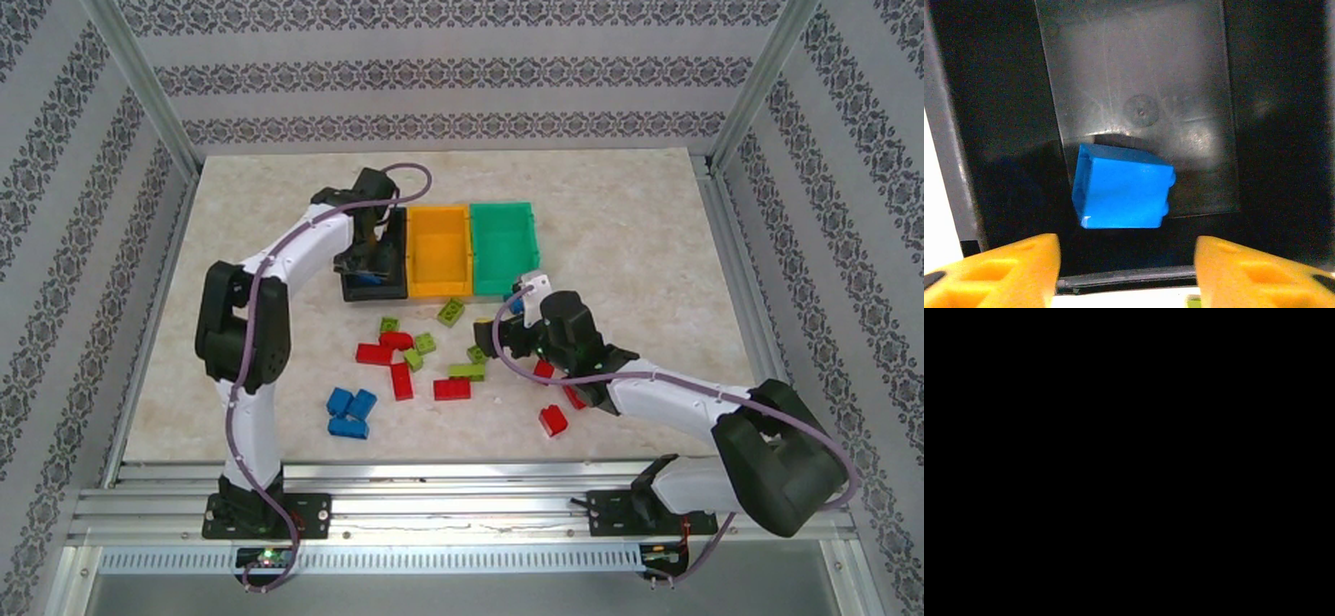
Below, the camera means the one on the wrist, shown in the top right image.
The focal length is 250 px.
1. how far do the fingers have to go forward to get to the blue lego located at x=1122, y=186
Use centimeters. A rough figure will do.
2 cm
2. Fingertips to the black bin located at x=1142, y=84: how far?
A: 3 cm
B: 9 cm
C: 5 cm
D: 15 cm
B: 9 cm
